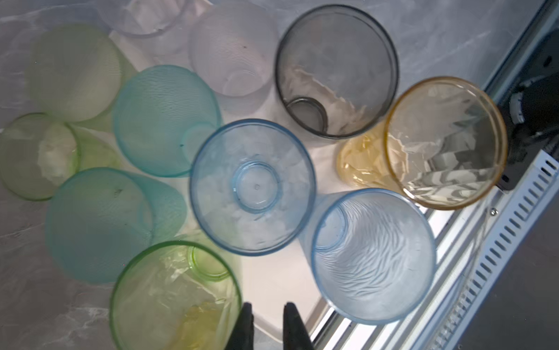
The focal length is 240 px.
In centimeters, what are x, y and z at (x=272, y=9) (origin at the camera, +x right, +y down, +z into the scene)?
(-1.0, -19.7, 30.8)

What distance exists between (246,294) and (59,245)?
0.19 metres

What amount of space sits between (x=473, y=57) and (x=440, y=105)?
21.2 cm

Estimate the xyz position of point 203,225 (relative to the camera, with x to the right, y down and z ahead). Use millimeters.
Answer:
(-49, 30, 148)

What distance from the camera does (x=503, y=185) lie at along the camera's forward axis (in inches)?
12.20

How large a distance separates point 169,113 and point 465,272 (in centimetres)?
38.0

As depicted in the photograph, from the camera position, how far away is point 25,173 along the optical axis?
204 mm

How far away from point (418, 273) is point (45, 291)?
398 mm

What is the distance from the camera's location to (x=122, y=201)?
16.9cm

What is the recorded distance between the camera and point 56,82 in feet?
0.61

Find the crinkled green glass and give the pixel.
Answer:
(173, 311)

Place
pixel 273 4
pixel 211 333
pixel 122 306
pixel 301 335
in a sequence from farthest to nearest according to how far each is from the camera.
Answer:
pixel 273 4 > pixel 211 333 > pixel 122 306 > pixel 301 335

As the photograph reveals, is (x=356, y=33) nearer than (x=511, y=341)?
Yes

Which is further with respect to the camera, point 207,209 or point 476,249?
point 476,249

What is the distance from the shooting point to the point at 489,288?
310 millimetres

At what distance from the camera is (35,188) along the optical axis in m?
0.20

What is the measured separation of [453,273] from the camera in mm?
308

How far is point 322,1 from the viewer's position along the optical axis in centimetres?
31.3
